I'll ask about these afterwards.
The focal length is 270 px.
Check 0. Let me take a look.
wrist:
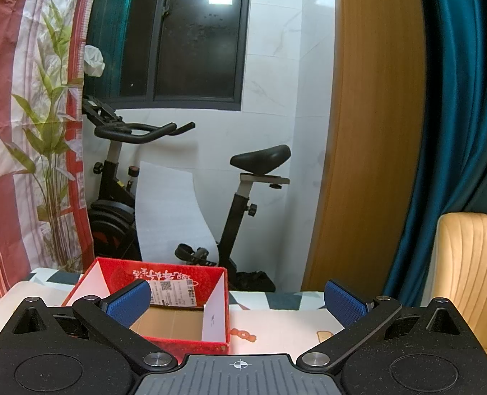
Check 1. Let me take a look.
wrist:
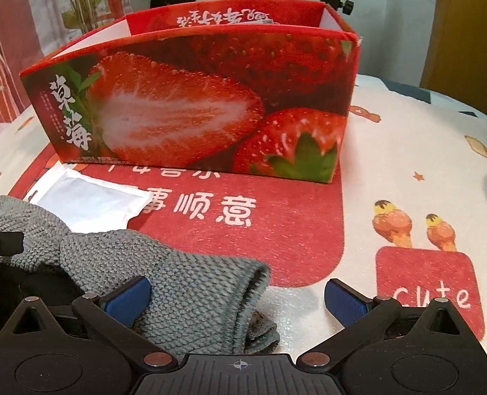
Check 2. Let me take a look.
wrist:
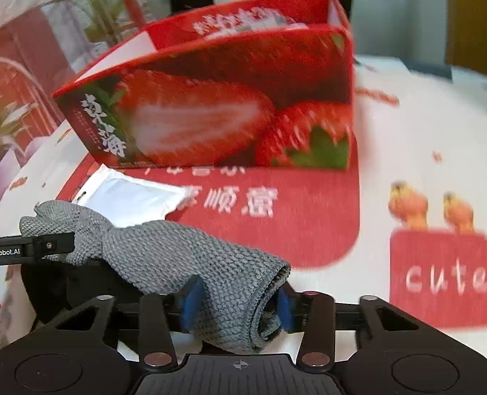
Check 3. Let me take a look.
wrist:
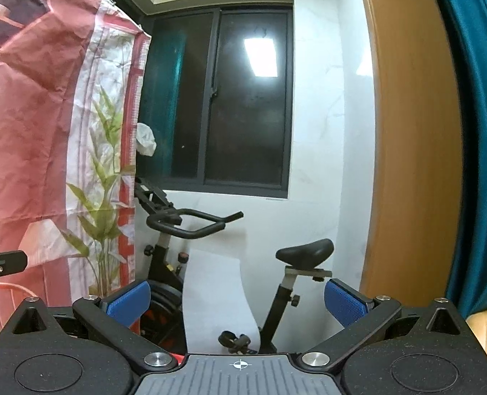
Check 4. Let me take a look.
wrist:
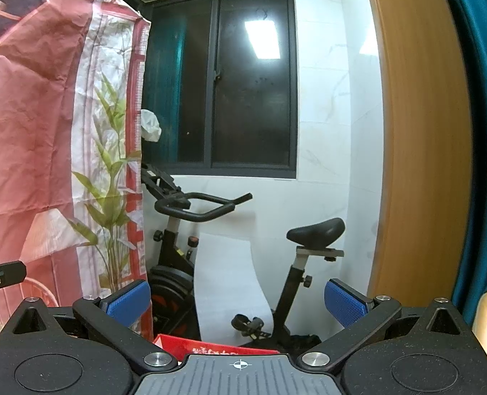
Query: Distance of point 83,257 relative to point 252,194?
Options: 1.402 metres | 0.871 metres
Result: 0.871 metres
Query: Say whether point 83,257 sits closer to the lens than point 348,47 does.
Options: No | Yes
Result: Yes
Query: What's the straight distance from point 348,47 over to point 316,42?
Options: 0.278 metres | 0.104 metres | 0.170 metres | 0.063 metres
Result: 0.170 metres
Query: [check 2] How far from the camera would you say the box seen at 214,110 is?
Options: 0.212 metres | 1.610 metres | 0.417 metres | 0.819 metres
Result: 0.212 metres
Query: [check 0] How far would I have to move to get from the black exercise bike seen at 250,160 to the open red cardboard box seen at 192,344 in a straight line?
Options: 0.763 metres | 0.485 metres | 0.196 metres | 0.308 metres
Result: 0.763 metres
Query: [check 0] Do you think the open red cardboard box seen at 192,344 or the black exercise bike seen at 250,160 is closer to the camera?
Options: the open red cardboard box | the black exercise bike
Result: the open red cardboard box
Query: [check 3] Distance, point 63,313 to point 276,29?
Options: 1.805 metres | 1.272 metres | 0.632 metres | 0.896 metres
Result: 1.805 metres
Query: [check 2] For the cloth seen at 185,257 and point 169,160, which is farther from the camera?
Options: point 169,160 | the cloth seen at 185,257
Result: point 169,160
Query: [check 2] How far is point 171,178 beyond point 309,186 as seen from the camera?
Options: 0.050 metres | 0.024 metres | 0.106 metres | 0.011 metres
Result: 0.050 metres
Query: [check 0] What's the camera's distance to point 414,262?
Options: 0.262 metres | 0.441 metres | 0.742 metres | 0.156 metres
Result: 0.742 metres
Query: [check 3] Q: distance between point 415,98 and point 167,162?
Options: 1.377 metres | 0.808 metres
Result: 1.377 metres
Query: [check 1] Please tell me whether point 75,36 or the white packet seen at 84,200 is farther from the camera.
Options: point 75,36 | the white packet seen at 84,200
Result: point 75,36
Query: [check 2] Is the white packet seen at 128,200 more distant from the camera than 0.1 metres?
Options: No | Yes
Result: Yes
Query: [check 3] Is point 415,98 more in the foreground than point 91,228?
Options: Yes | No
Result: Yes
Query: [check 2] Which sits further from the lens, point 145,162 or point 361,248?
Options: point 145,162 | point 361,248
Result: point 145,162
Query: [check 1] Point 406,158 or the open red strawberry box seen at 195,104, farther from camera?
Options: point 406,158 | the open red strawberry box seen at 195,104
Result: point 406,158
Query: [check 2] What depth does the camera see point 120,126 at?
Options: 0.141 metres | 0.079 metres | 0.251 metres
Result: 0.251 metres
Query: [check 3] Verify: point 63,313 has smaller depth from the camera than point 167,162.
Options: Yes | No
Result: Yes
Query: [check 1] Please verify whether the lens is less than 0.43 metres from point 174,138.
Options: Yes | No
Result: Yes
